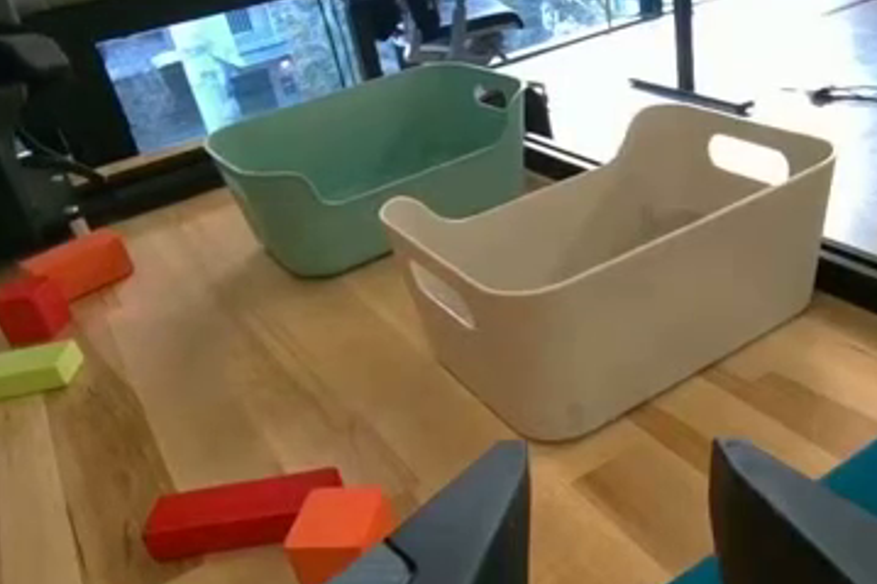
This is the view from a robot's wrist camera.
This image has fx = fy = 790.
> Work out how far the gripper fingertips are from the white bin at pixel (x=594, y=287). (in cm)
The fingertips are 20.2 cm from the white bin at pixel (x=594, y=287).
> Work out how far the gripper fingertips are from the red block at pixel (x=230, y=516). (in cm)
The fingertips are 25.6 cm from the red block at pixel (x=230, y=516).
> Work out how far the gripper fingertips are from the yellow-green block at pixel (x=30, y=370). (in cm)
The fingertips are 44.6 cm from the yellow-green block at pixel (x=30, y=370).
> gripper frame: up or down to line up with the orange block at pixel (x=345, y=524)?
To aim directly at the orange block at pixel (x=345, y=524), the end effector must shift, in its own frame, down.
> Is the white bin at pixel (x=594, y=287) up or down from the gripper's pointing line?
To aim directly at the white bin at pixel (x=594, y=287), the end effector must shift, in its own frame, down.
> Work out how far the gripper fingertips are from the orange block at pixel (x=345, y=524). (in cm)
The fingertips are 19.7 cm from the orange block at pixel (x=345, y=524).
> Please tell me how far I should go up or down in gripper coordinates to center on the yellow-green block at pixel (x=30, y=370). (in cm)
The gripper's vertical error to the yellow-green block at pixel (x=30, y=370), expressed in its own frame, is 11.6 cm down.
